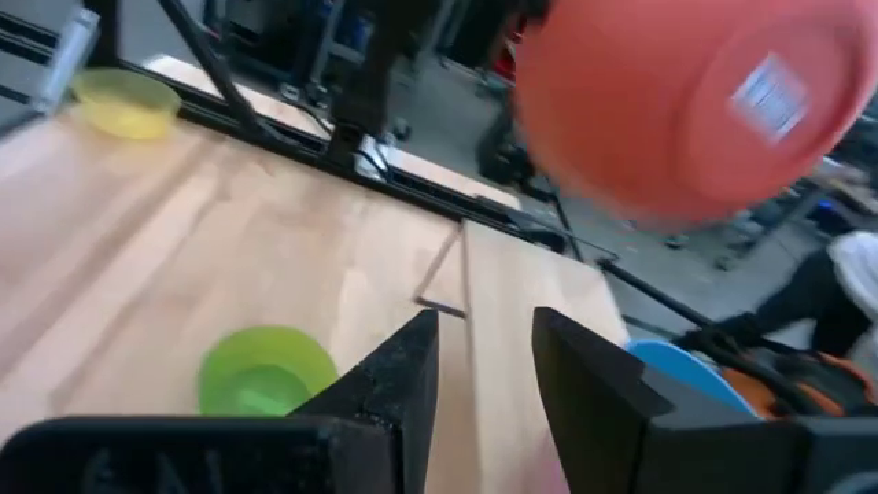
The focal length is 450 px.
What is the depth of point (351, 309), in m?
0.545
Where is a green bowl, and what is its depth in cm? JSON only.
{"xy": [266, 368], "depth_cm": 43.6}
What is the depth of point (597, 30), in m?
0.160
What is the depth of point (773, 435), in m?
0.038
